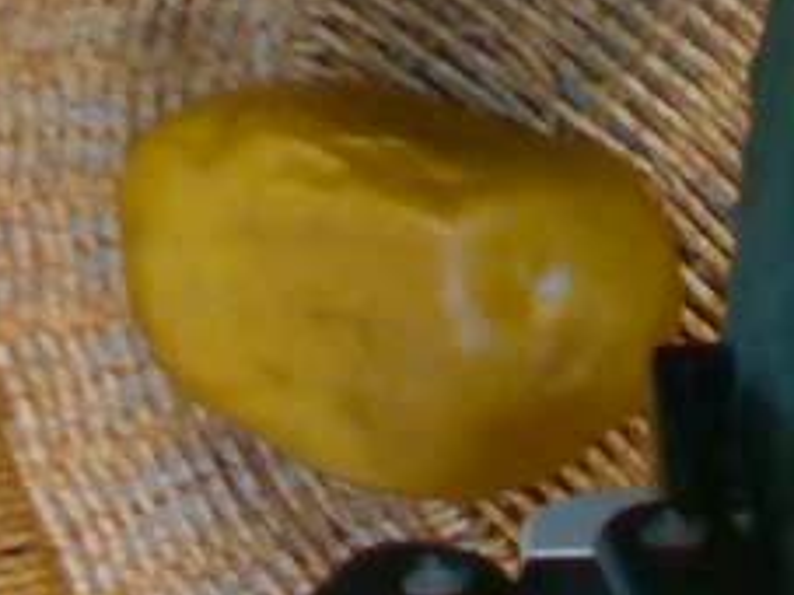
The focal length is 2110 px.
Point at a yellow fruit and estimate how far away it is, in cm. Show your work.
Pixel: (421, 288)
Endpoints: (337, 472), (441, 106)
Span in pixels = √((441 - 337)² + (472 - 106)²) = 380 px
True span ≈ 5.9 cm
Distance from the camera = focal length · true span / span in pixels = 2110 · 5.9 / 380 = 32.8 cm
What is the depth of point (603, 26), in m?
0.35
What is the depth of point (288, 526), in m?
0.37
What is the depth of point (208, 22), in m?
0.37
